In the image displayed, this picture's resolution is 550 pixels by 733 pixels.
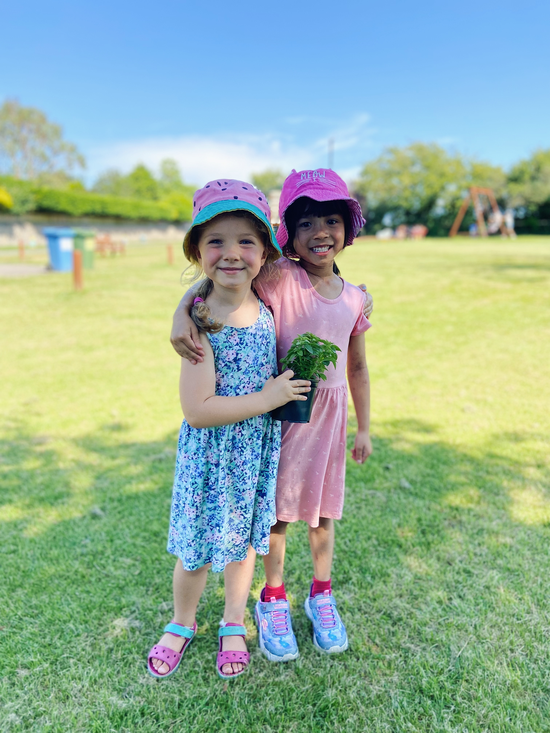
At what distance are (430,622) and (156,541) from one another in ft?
4.51

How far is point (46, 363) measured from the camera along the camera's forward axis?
240 inches

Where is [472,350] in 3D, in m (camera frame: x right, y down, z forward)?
(2.43, -0.19, 6.41)

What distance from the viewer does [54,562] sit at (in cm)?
251

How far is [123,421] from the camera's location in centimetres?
436

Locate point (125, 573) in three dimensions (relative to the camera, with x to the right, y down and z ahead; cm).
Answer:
(-70, 97, 243)

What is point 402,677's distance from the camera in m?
1.87

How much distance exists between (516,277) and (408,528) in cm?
1044

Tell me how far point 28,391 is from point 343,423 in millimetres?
4130

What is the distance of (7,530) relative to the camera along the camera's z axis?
9.14 ft

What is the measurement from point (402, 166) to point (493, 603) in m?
49.7

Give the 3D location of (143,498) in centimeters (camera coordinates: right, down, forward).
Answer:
(-78, 78, 309)

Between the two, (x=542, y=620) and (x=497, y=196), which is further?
(x=497, y=196)

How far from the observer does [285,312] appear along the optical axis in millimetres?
1926

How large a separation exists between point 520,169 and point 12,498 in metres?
48.8

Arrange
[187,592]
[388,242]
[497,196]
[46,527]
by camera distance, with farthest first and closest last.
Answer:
[497,196]
[388,242]
[46,527]
[187,592]

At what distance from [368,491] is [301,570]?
0.85m

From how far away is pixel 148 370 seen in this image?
5863 millimetres

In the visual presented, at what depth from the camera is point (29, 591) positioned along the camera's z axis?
2.30m

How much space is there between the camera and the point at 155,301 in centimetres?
1023

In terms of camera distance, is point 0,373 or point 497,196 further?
point 497,196

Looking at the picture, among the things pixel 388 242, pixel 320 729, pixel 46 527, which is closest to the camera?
pixel 320 729
